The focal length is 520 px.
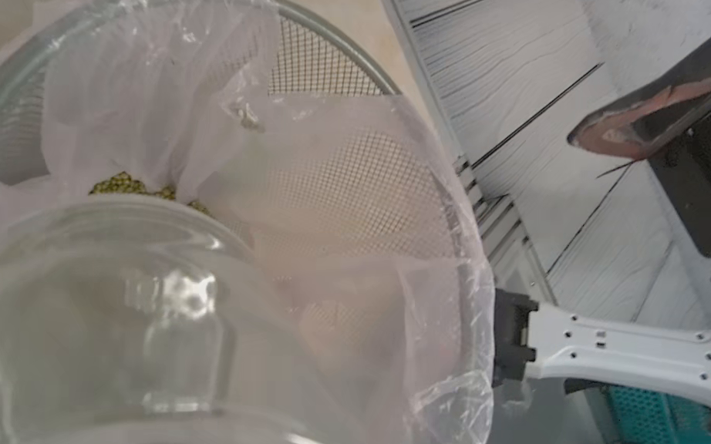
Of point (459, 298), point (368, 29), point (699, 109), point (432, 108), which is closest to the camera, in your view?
point (699, 109)

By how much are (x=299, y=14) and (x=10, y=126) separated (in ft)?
0.40

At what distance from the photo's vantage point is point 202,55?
229 mm

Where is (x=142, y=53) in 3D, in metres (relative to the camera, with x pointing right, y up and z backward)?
(-0.088, 0.065, -0.210)

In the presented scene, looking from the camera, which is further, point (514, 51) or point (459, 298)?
point (514, 51)

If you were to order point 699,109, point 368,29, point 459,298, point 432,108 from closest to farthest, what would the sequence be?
point 699,109
point 459,298
point 368,29
point 432,108

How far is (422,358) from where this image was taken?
27.5 cm

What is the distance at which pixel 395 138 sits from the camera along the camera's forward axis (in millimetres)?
277

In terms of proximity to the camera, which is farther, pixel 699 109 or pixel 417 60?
pixel 417 60

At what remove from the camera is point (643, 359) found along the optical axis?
0.48 meters

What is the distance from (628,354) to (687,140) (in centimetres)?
31.9

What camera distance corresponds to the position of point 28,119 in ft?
0.60

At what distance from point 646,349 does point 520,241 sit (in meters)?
0.36

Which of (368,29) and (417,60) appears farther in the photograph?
(417,60)

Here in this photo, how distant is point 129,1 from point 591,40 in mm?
648

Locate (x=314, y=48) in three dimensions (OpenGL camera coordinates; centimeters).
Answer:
(-1.9, 7.9, -24.5)

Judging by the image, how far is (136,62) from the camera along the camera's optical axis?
210 mm

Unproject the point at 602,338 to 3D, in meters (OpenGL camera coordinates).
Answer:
(0.236, -0.101, -0.501)

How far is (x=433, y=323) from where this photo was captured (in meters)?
0.28

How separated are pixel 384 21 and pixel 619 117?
1.871 feet

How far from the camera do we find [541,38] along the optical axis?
70.0cm

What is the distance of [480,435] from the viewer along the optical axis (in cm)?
26.0

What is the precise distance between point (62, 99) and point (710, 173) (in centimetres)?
26.6
